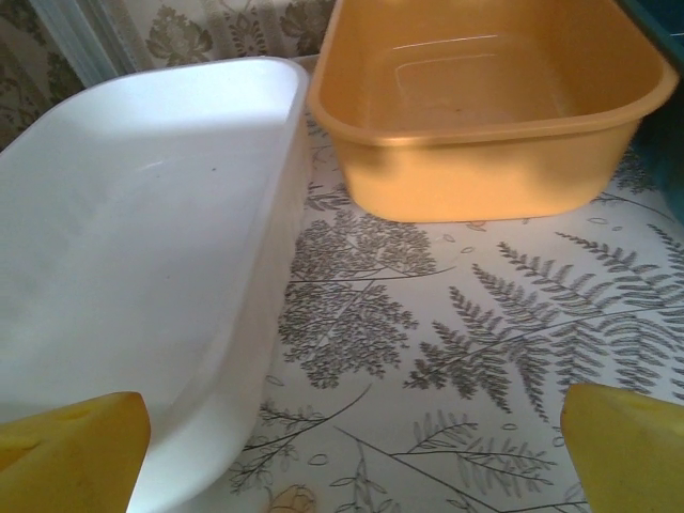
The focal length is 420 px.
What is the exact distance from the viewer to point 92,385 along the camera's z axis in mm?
193

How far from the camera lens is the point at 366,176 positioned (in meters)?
0.201

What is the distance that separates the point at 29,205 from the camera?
0.771 ft

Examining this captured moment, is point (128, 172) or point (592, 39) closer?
point (592, 39)

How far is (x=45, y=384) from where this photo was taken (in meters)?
0.197

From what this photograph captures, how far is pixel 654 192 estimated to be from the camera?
214 millimetres

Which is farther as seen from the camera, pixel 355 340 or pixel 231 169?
pixel 231 169

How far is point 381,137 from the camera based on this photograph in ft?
0.570

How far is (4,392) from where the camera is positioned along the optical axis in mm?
198

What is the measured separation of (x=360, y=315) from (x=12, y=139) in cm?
33.1

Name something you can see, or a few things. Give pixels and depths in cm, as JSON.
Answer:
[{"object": "white tray", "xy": [139, 278], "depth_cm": 23.5}, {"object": "orange tray", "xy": [481, 160], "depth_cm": 18.0}, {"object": "tablecloth", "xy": [449, 353], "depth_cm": 17.4}]

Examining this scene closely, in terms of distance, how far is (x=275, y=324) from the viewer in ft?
0.620

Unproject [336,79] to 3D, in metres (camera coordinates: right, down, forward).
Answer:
(-0.006, -0.105, 0.245)

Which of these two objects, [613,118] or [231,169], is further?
[231,169]

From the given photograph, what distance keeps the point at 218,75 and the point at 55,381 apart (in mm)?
194

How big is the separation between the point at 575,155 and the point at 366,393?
133 mm

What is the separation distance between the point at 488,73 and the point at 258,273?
0.849ft

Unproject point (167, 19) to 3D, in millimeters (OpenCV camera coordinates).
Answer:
(-174, -232, 403)
